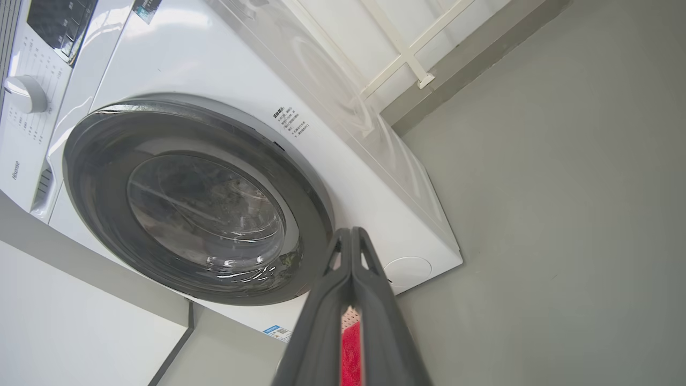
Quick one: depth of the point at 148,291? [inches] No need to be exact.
about 58 in
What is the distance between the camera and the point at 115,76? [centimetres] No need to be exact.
about 34 cm
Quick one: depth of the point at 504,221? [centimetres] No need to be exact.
about 52 cm
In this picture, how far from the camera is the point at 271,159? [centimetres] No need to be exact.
about 35 cm
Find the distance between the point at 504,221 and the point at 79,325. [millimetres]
about 1898 mm
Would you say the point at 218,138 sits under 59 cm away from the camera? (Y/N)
Y
